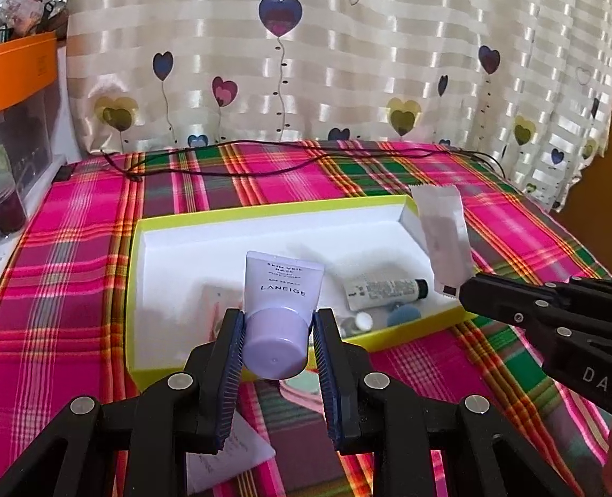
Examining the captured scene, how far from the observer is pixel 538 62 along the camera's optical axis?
551mm

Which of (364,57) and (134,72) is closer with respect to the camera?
(134,72)

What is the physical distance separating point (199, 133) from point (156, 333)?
1.258 ft

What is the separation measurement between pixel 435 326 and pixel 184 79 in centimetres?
47.2

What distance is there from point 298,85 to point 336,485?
518mm

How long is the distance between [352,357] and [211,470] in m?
0.116

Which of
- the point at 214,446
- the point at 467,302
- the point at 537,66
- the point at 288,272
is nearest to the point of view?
the point at 214,446

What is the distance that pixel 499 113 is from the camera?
0.624m

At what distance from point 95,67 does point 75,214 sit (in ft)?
0.667

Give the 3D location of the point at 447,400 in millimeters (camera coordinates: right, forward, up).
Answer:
(104, 205, -110)

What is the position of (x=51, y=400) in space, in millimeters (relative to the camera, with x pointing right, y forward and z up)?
(-171, 158, -108)

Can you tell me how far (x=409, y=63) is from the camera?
520mm

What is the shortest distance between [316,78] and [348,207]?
0.908ft

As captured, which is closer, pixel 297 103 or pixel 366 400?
pixel 366 400

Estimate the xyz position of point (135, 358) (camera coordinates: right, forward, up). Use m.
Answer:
(-0.114, 0.194, -0.076)

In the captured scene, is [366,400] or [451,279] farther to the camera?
[451,279]

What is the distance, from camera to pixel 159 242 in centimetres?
28.3

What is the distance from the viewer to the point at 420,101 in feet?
1.880

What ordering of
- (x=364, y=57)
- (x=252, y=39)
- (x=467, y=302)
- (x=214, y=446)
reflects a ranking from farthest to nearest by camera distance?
(x=364, y=57), (x=252, y=39), (x=467, y=302), (x=214, y=446)

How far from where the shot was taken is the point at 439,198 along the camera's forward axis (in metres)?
0.159

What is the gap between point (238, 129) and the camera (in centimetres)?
51.5

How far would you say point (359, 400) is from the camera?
0.079 meters

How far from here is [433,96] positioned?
1.881 ft
